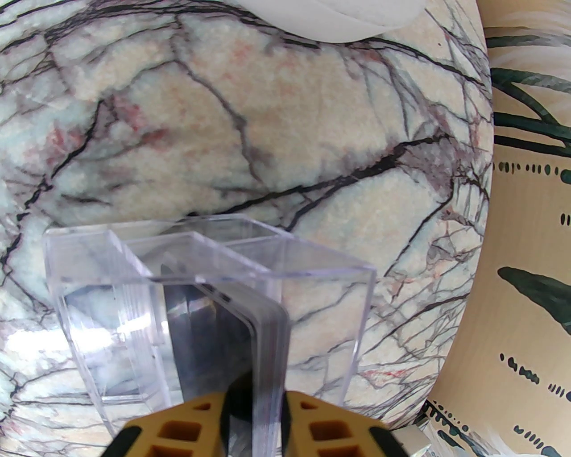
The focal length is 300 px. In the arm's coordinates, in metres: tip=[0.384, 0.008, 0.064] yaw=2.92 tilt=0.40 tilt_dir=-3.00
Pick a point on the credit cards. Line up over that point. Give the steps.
Credit cards: at (266, 339)
Spot straight below the gripper: (264, 379)
Gap right in the picture: about -0.003 m
Gap up in the picture: about 0.025 m
Picture right, in the arm's axes = (cos(yaw), sin(yaw)) = (cos(2.92), sin(2.92)) = (-0.976, 0.220)
Picture up, in the arm's axes = (-sin(yaw), cos(yaw)) = (-0.220, -0.976)
Move = gap right * picture right + gap up * picture up = -0.003 * (-0.976, 0.220) + 0.025 * (-0.220, -0.976) = (-0.003, -0.025) m
Target = tip + move = (0.384, 0.008) + (-0.003, -0.025) = (0.381, -0.017) m
Length of the move = sqrt((-0.003)^2 + (-0.025)^2) = 0.025 m
Lined up already (within 0.02 m)? 0.025 >= 0.02, so no
